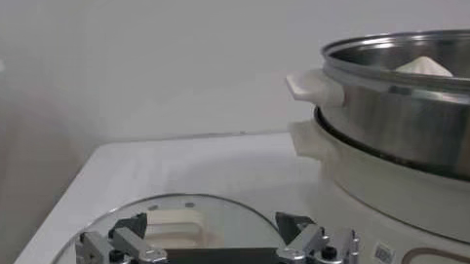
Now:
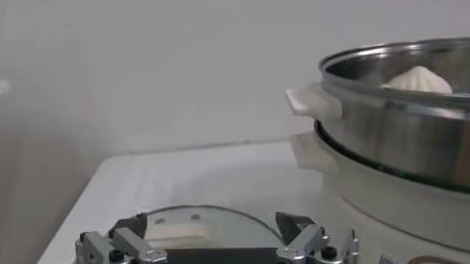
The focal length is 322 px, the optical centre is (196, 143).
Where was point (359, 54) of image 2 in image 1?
[364, 42]
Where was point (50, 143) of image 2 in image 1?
[44, 128]
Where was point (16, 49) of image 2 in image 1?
[10, 29]
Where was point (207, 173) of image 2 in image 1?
[202, 163]
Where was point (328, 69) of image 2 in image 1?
[331, 55]
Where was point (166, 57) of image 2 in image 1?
[164, 44]
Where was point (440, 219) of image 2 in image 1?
[440, 209]
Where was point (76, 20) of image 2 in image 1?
[73, 2]
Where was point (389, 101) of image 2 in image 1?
[393, 85]
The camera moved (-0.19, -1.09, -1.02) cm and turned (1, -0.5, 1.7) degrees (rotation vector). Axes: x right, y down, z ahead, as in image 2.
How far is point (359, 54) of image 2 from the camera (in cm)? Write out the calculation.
Match in image 1: (364, 42)
Lens distortion: small
Corrected for the turn = (364, 42) rotated by (-1, 0.5, -1.7) degrees = (364, 43)
Shift in y = 43 − 54 = -11 px
Pixels from centre = 43 − 143 = -100 px
Depth = (focal length × move down − pixels from centre × move ahead) ÷ shift = (322 × (-1.09) − (-100) × (-1.02)) ÷ (-11) = (-350.98 − 102) ÷ (-11) = -452.98 ÷ (-11) = 41.2 cm
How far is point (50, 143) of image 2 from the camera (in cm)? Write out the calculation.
Match in image 1: (44, 128)
Lens distortion: small
Corrected for the turn = (44, 128) rotated by (-1, 0.5, -1.7) degrees = (47, 138)
Shift in y = 138 − 143 = -5 px, too small to triangulate
Depth ≈ 72.4 cm
